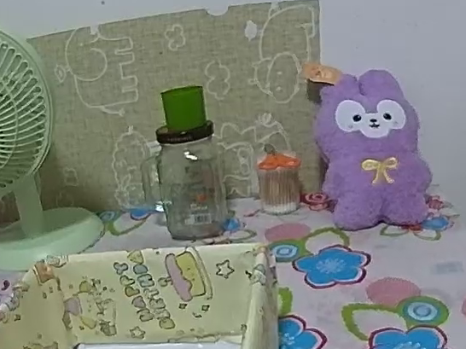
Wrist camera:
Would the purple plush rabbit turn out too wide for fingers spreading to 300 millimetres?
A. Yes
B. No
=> B. No
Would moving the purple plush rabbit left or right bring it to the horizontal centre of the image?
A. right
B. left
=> B. left
